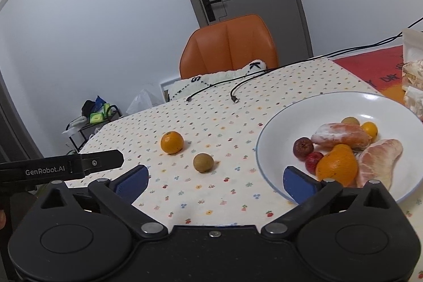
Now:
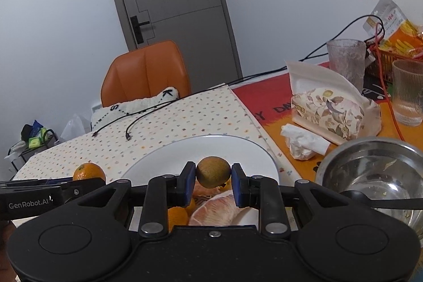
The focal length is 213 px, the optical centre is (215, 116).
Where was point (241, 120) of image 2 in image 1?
[357, 85]
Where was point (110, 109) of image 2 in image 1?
[190, 81]
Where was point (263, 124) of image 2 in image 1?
[378, 89]
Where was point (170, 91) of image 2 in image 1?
[258, 64]
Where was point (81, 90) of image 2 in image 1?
[149, 67]
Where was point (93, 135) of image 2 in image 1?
[187, 100]
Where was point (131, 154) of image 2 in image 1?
[247, 114]
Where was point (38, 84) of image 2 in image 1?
[102, 60]
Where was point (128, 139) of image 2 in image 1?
[236, 101]
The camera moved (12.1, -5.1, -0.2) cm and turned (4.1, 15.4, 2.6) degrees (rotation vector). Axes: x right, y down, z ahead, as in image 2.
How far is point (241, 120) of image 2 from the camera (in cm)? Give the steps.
Match in image 1: (357, 85)
Lens distortion: too large to triangulate
Depth ≈ 41.3 cm
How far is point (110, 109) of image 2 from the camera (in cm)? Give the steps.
Match in image 1: (190, 81)
Lens distortion: too large to triangulate
Depth ≈ 89.8 cm
